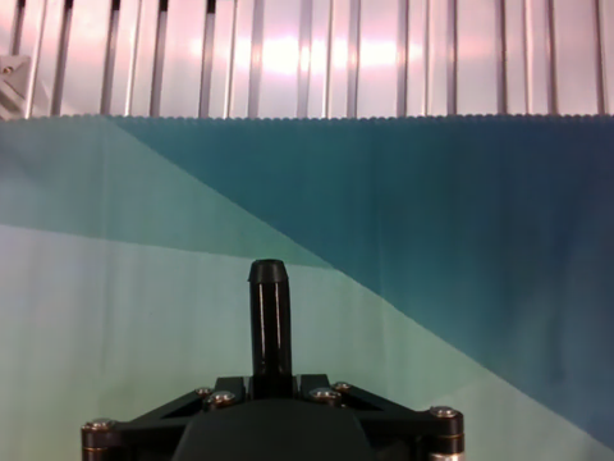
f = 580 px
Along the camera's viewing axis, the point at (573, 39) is 49.1 cm out.
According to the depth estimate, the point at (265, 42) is 48.3 cm from the camera.
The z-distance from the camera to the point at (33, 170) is 44.5 cm.
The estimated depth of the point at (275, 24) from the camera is 48.6 cm.
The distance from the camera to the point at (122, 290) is 44.0 cm.
